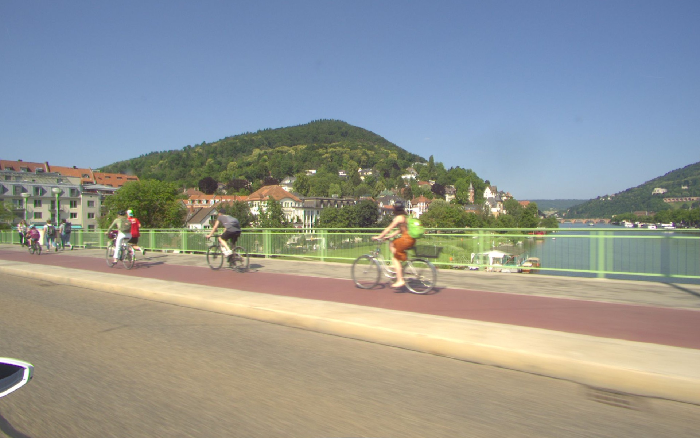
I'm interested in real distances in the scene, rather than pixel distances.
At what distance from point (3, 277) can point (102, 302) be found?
20.9 feet

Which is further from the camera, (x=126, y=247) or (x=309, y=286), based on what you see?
(x=126, y=247)

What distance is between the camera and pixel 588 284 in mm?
7278

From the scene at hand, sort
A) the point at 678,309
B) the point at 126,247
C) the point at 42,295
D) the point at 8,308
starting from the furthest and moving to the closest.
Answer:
1. the point at 126,247
2. the point at 42,295
3. the point at 8,308
4. the point at 678,309

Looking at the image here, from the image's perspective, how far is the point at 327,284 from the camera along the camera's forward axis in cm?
775

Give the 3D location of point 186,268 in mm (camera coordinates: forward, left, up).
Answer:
(10727, 4899, -1224)

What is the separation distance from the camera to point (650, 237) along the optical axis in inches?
286

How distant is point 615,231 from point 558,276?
1459mm

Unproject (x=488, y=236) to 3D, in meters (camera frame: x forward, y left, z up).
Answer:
(8.92, -3.43, -0.26)

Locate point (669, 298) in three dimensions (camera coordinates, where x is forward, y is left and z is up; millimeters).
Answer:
(6007, -5363, -1166)

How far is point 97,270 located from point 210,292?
5.88 meters

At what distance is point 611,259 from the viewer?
7591 millimetres

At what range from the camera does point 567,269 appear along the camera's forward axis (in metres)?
8.01

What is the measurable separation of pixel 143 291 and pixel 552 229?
9.13m

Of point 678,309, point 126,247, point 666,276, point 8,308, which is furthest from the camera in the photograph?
point 126,247

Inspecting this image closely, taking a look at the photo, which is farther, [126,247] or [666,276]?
[126,247]

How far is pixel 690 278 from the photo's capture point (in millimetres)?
6948

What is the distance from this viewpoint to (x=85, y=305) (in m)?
6.93

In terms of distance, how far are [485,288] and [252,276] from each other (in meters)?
5.42

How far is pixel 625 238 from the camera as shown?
7.48m

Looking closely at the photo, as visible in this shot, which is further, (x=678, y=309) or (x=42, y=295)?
(x=42, y=295)

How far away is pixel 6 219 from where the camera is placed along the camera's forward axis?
67450mm

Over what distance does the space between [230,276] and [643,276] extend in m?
9.16
